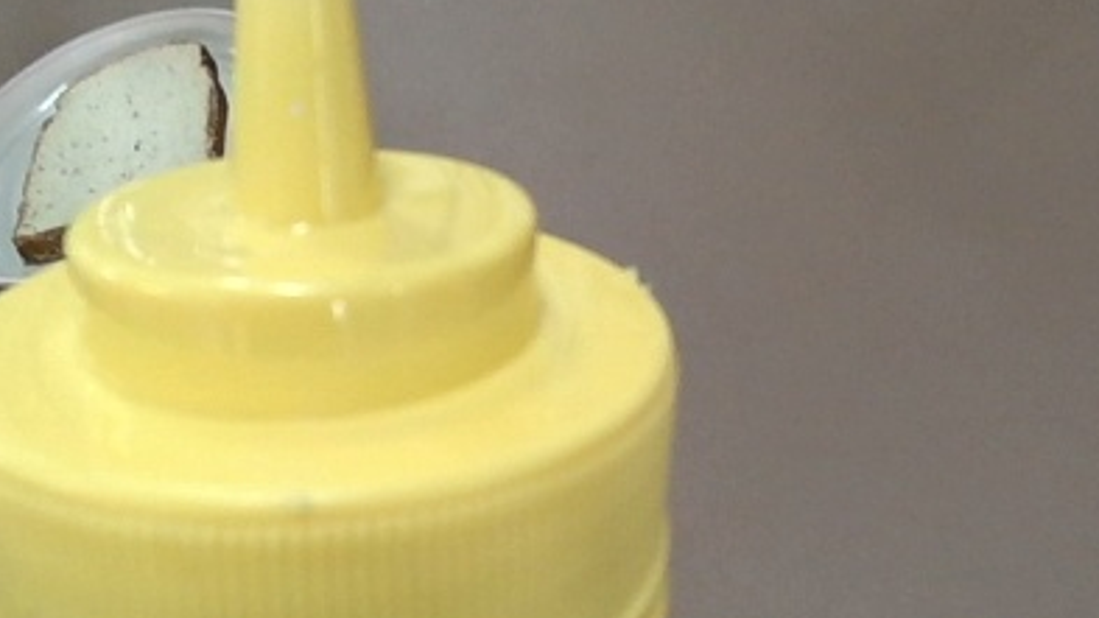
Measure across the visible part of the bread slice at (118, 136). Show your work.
Actual size ≈ 11.5 cm
Opposite edges: (23, 197), (217, 75)
Apparent size = √((217 − 23)² + (197 − 75)²) = 229 px
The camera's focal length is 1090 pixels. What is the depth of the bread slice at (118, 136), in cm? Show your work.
Distance = focal length × actual size ÷ apparent size = 1090 × 11.5 ÷ 229 = 54.7 cm
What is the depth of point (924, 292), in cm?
38.9
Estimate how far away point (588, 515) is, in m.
0.076
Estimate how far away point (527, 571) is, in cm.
7.2
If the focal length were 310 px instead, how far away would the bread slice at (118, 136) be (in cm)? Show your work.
Distance = focal length × actual size ÷ apparent size = 310 × 11.5 ÷ 229 = 15.6 cm
